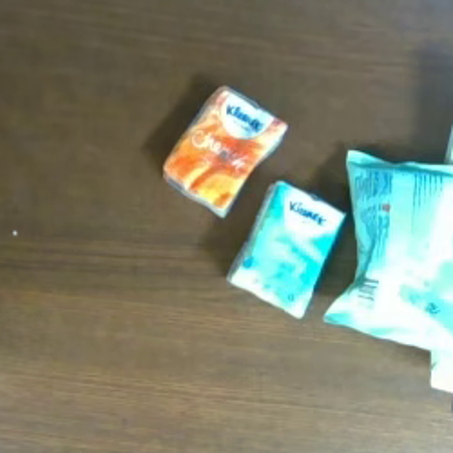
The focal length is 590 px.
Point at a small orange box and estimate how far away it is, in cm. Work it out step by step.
Position in the image: (234, 133)
Endpoints: (191, 196), (255, 104)
Apparent size = √((255 - 191)² + (196 - 104)²) = 112 px
Actual size ≈ 7.7 cm
Depth = focal length × actual size / apparent size = 590 × 7.7 / 112 = 40.6 cm
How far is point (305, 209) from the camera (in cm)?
38.4
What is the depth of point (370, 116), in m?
0.429
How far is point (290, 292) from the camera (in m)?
0.374
